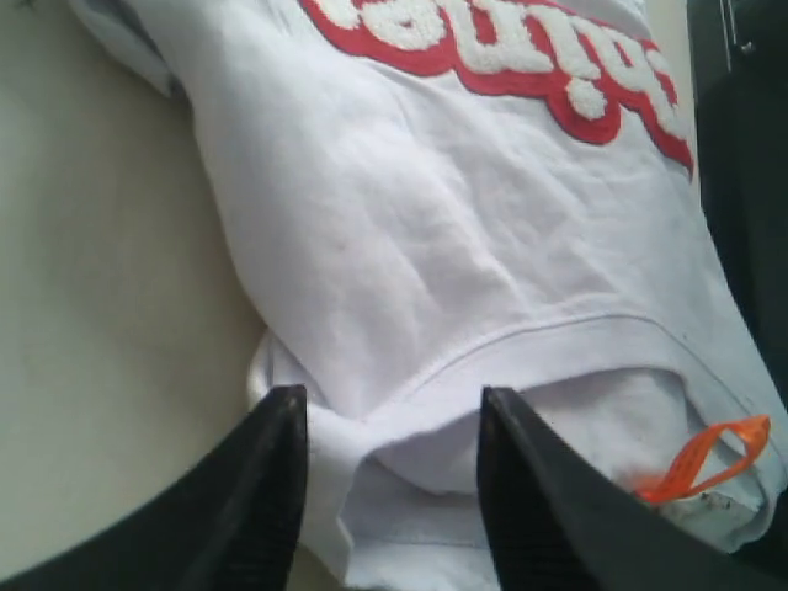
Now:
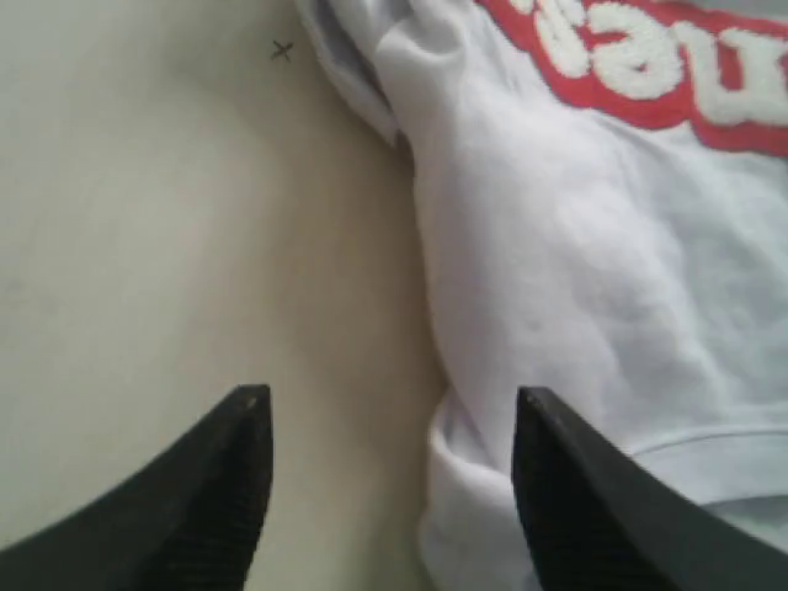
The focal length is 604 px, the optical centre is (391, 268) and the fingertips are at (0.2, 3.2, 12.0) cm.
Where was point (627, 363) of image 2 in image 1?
[431, 278]
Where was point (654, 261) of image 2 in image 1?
[440, 185]
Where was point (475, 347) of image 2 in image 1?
[282, 276]
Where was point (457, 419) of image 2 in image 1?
[276, 353]
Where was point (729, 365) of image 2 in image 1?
[521, 272]
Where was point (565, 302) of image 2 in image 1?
[363, 223]
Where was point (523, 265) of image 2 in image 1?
[316, 188]
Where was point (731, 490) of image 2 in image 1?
[547, 374]
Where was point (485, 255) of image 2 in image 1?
[276, 181]
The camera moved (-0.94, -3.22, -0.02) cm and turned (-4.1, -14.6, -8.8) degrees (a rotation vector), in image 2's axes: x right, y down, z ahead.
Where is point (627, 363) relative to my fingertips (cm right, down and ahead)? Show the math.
In image 1: (431, 278)
Lens distortion: small
With the camera's turn undone = (431, 278) rotated by (4.1, 14.6, 8.8) degrees = (593, 253)
Disparity in y = 253 − 363 = -110 px
Pixels from centre = 253 − 268 = -15 px
Depth = (focal length × move down − pixels from centre × move ahead) ÷ disparity = (604 × (-3.22) − (-15) × (-0.02)) ÷ (-110) = (-1944.88 − 0.3) ÷ (-110) = -1945.18 ÷ (-110) = 17.7 cm
Right of the camera = (x − centre x) × depth ÷ focal length = (627 − 391) × 17.7 ÷ 604 = 6.9 cm
Down from the camera = (y − centre y) × depth ÷ focal length = (363 − 268) × 17.7 ÷ 604 = 2.8 cm
From the fingertips = (right, down, depth) − fingertips = (6.9, 2.8, 17.7) − (0.2, 3.2, 12.0) = (6.7, -0.4, 5.7) cm
Would closing now pinch that exact spot? no
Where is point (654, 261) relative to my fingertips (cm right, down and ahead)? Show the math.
In image 1: (440, 185)
Lens distortion: small
With the camera's turn undone = (440, 185) rotated by (4.1, 14.6, 8.8) degrees = (620, 156)
Disparity in y = 156 − 261 = -105 px
Pixels from centre = 156 − 268 = -112 px
Depth = (focal length × move down − pixels from centre × move ahead) ÷ disparity = (604 × (-3.22) − (-112) × (-0.02)) ÷ (-105) = (-1944.88 − 2.24) ÷ (-105) = -1947.12 ÷ (-105) = 18.5 cm
Right of the camera = (x − centre x) × depth ÷ focal length = (654 − 391) × 18.5 ÷ 604 = 8.1 cm
Down from the camera = (y − centre y) × depth ÷ focal length = (261 − 268) × 18.5 ÷ 604 = -0.2 cm
From the fingertips = (right, down, depth) − fingertips = (8.1, -0.2, 18.5) − (0.2, 3.2, 12.0) = (7.9, -3.4, 6.5) cm
Would closing now pinch that exact spot? no
